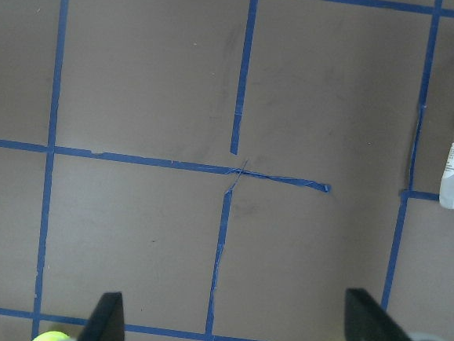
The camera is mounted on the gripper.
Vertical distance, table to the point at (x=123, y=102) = 0.000 m
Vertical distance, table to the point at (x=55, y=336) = 0.037 m
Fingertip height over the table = 0.337 m
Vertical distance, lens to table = 0.489 m
